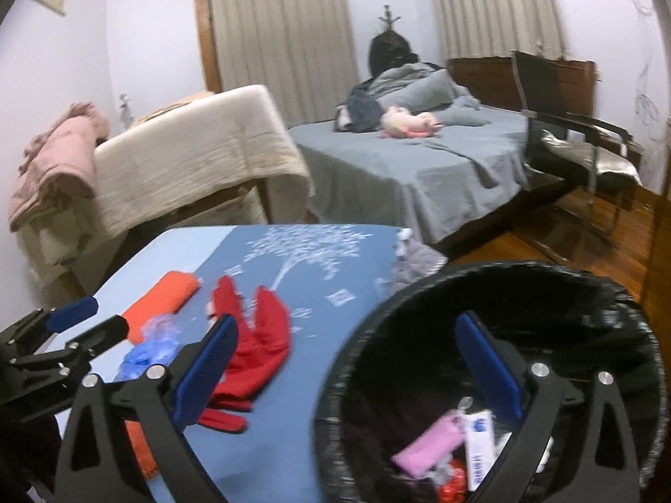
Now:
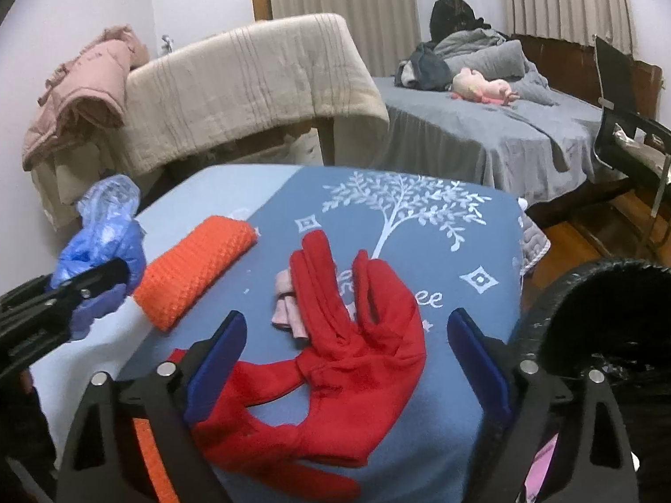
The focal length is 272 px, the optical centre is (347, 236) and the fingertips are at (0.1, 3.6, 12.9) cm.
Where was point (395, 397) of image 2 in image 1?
[268, 369]
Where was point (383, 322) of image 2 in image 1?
[263, 327]
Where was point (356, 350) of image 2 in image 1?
[251, 344]
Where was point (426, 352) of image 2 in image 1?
[290, 343]
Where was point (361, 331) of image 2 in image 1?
[254, 333]
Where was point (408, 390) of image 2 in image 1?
[277, 365]
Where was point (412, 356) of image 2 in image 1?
[280, 345]
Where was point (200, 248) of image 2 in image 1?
[162, 295]
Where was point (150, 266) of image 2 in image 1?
[127, 310]
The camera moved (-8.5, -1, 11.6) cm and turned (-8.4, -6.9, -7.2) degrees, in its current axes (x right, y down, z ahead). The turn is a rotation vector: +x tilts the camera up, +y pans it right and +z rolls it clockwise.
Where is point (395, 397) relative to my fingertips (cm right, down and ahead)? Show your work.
Match in image 1: (268, 369)
Lens distortion: too large to triangulate
Depth: about 13.0 cm
Right of the camera: about 2.7 cm
Down from the camera: about 8.9 cm
From the fingertips = (right, down, depth) - fingertips = (2.7, 8.9, 13.0) - (0.1, 3.6, 12.9) = (2.6, 5.3, 0.1) cm
Is that point where the fingertips would close? no
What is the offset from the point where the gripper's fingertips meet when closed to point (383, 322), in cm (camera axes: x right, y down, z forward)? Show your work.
Match in image 1: (263, 327)
Lens distortion: too large to triangulate
Depth: about 17.0 cm
Right of the camera: about 2.4 cm
Down from the camera: about 5.6 cm
From the fingertips = (right, down, depth) - fingertips = (2.4, 5.6, 17.0) - (0.1, 3.6, 12.9) = (2.3, 2.0, 4.1) cm
Is that point where the fingertips would close? no
